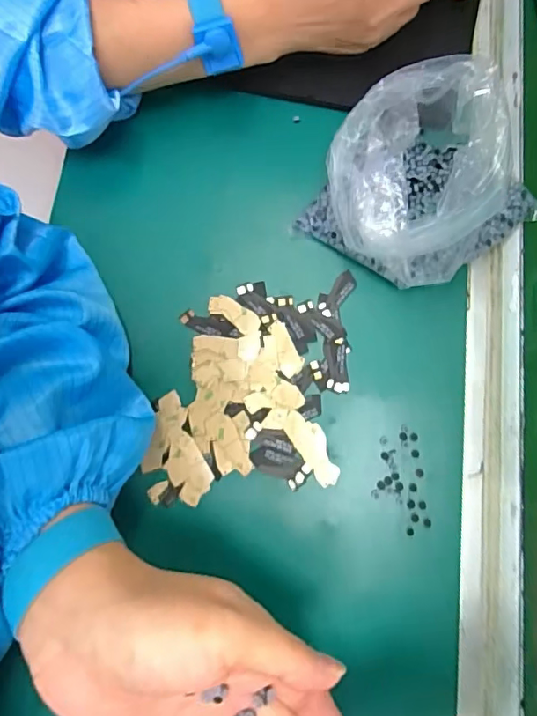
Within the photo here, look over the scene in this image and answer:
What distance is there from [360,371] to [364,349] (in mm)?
15

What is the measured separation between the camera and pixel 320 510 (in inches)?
13.08

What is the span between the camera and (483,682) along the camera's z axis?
0.32 metres

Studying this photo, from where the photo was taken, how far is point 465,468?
0.33m

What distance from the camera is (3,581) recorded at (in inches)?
10.23

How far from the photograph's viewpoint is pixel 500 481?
324 millimetres

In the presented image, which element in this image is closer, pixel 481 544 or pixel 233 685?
pixel 233 685

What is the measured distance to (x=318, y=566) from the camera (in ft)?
1.09

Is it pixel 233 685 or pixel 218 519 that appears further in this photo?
pixel 218 519

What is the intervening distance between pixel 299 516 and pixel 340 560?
0.04m

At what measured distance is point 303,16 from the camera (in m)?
0.30

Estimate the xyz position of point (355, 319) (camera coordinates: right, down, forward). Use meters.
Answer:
(0.061, -0.028, 0.341)

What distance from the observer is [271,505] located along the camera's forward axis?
334 mm

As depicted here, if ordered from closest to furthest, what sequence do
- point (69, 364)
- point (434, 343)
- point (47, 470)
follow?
point (47, 470) → point (69, 364) → point (434, 343)

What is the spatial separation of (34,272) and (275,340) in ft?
0.49

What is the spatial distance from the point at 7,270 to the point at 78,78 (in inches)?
4.77

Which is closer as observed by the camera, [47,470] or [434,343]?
[47,470]

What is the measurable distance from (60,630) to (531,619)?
0.26 m

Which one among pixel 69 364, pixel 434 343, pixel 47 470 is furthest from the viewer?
pixel 434 343

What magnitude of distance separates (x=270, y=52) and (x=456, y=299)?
21.7 centimetres

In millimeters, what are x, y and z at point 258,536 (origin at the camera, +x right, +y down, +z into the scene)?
(-4, 107, 334)

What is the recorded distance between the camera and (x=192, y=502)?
1.116ft

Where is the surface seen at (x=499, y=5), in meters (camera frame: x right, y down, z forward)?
(0.189, -0.288, 0.357)
